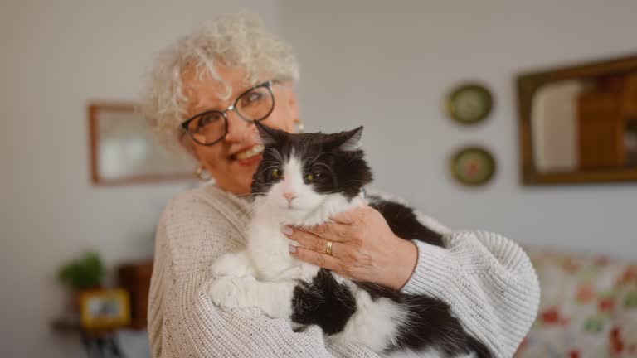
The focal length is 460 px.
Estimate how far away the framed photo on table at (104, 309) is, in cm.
338.5
